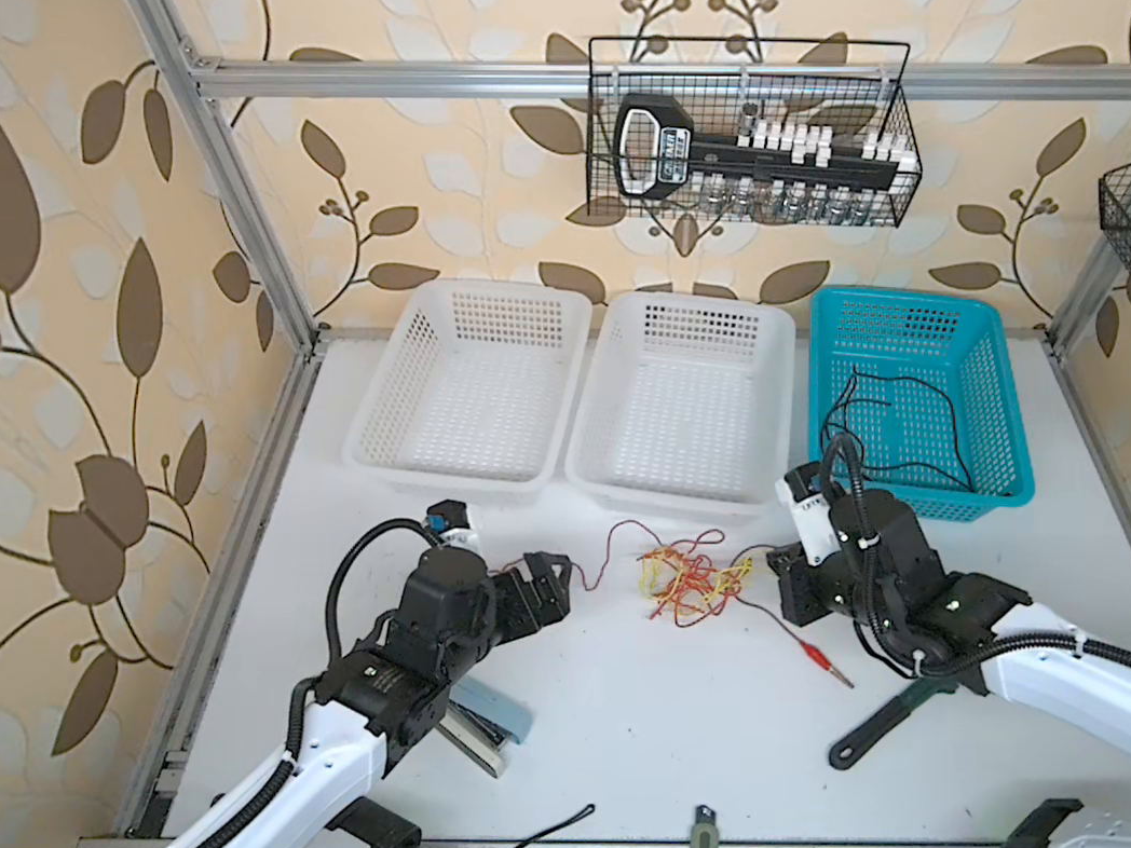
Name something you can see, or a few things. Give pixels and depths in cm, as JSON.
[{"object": "black cable", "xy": [834, 418], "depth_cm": 111.2}, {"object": "green black pipe wrench", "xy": [842, 751], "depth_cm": 83.4}, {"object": "teal plastic basket", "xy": [937, 377], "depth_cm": 116.6}, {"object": "black socket tool set", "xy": [661, 153], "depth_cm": 85.7}]
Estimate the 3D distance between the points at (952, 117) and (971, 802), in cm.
78.2
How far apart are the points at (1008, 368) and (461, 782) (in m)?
0.839
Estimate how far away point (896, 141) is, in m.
0.819
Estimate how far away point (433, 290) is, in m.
1.160
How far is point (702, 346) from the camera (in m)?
1.161
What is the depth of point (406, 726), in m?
0.589
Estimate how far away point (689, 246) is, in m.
1.138
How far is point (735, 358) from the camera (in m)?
1.161
